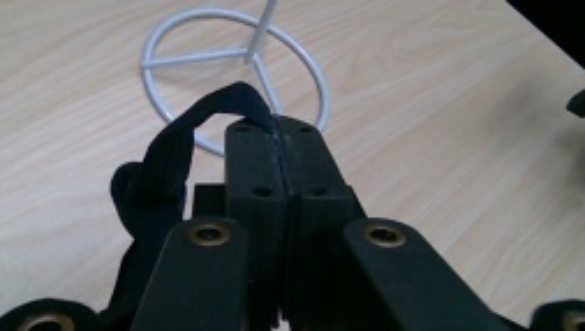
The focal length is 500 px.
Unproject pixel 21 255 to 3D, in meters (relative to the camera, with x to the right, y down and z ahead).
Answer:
(-0.135, 0.045, 0.236)

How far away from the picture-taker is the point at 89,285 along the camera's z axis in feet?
0.796

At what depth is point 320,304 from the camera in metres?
0.089

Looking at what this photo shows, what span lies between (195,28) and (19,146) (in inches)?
6.37

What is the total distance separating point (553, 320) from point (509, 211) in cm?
35.8

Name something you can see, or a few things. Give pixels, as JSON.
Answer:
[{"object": "dark strap", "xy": [176, 153]}]

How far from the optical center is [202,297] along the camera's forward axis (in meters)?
0.063

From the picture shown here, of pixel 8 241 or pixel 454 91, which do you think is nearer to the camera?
pixel 8 241

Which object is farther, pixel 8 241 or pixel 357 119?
pixel 357 119

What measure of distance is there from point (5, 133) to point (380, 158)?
0.249m

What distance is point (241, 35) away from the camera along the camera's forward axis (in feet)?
1.271

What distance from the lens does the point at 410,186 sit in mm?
372

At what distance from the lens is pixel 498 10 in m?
0.573

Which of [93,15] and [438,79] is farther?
[438,79]

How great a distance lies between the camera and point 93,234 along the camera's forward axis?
0.257 meters

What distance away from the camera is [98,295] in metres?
0.242

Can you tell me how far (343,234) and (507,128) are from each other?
0.421 metres

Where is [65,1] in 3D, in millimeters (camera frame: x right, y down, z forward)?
(-160, -116, 336)
